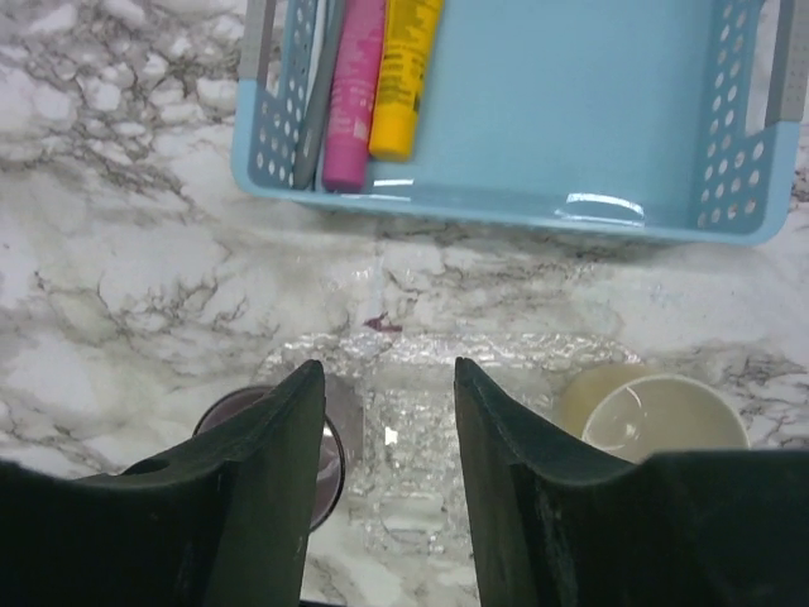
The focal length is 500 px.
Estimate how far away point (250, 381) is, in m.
0.36
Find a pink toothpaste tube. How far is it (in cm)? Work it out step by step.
Position in the image: (352, 87)
Edge pixels: (332, 92), (373, 97)
Span in pixels = sqrt((373 - 332)**2 + (97 - 92)**2) = 41 px
Real span ~ 2.8 cm
Distance = focal length * real span / span in pixels = 500 * 2.8 / 41 = 34.1 cm
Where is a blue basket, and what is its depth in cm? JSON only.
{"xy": [577, 114], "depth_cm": 33.7}
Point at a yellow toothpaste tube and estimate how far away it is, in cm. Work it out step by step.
Position in the image: (411, 19)
Edge pixels: (379, 73), (424, 82)
Span in pixels = sqrt((424 - 379)**2 + (82 - 73)**2) = 46 px
Real span ~ 3.0 cm
Distance = focal length * real span / span in pixels = 500 * 3.0 / 46 = 32.6 cm
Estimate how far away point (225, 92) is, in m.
0.36
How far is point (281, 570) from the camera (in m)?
0.10
